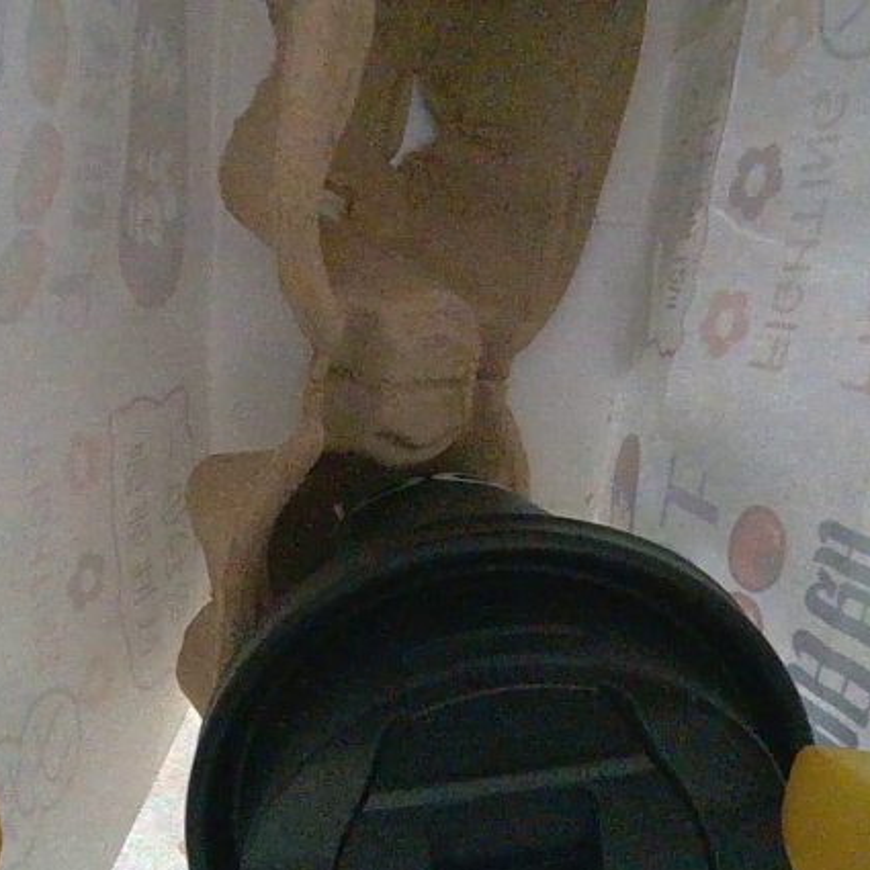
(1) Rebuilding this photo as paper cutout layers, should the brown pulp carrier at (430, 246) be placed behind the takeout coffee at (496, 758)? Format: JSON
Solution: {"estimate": "yes"}
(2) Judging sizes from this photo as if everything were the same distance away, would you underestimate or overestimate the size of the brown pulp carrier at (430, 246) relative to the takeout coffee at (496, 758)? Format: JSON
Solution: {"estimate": "underestimate"}
